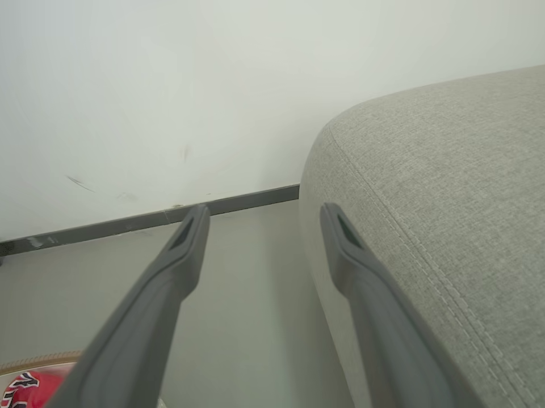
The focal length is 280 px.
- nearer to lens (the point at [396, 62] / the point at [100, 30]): the point at [100, 30]
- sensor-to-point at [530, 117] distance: 23.8 cm
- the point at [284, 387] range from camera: 43.0 cm
